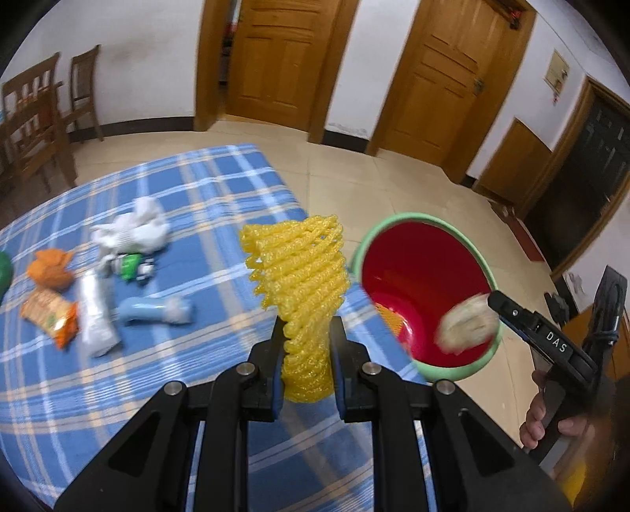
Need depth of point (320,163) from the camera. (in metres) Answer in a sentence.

The camera is 1.47 m from point (320,163).

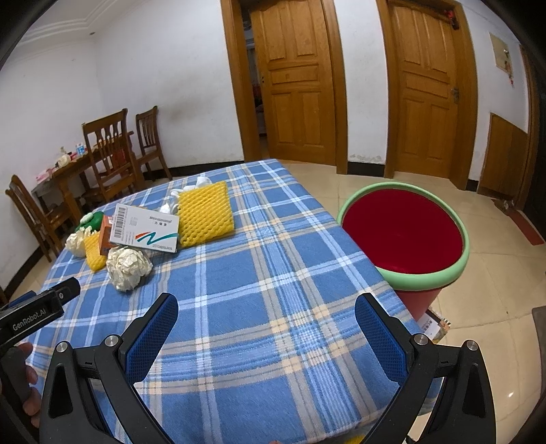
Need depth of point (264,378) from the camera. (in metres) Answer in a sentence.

The camera is 0.13 m from point (264,378).

